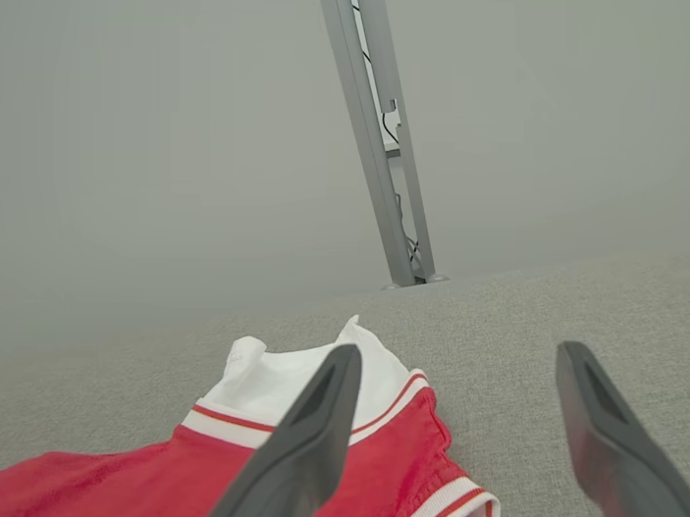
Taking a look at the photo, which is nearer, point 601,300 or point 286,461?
point 286,461

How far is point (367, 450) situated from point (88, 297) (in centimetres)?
72.5

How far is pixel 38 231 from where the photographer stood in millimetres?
807

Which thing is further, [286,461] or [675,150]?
[675,150]

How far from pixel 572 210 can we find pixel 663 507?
27.59 inches

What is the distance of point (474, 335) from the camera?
33.2 cm

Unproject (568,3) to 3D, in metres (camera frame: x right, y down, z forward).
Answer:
(0.275, -0.318, 0.589)

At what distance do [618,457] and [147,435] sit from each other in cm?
31.3

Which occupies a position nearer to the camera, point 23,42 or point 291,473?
point 291,473

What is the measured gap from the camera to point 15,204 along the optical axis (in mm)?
796

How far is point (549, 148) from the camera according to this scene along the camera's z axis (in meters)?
0.657

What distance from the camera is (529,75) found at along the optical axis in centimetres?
62.8

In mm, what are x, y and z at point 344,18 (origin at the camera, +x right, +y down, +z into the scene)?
(3, -297, 649)

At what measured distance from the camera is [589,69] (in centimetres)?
61.0

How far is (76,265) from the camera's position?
822 mm

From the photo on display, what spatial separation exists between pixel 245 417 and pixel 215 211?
0.525 m

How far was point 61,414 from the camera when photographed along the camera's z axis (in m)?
0.379

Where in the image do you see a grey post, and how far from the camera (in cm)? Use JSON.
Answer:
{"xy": [363, 109], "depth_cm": 68.5}
